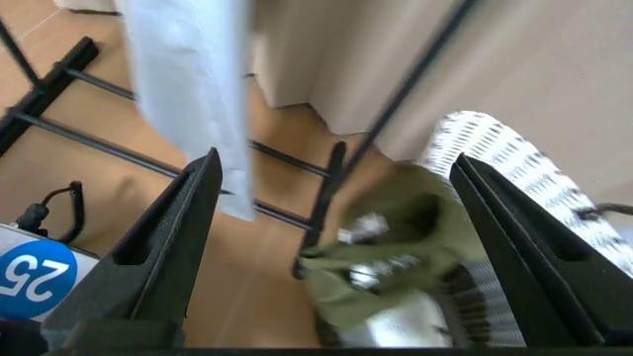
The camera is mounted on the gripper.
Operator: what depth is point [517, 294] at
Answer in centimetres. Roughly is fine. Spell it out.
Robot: Eleven centimetres
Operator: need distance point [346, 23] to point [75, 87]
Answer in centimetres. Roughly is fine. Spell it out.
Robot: Sixty-six centimetres
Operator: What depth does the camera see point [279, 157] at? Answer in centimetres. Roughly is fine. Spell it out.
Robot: Eighty-two centimetres
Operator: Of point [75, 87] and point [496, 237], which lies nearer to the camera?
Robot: Point [496, 237]
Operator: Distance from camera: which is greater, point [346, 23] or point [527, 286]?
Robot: Point [346, 23]
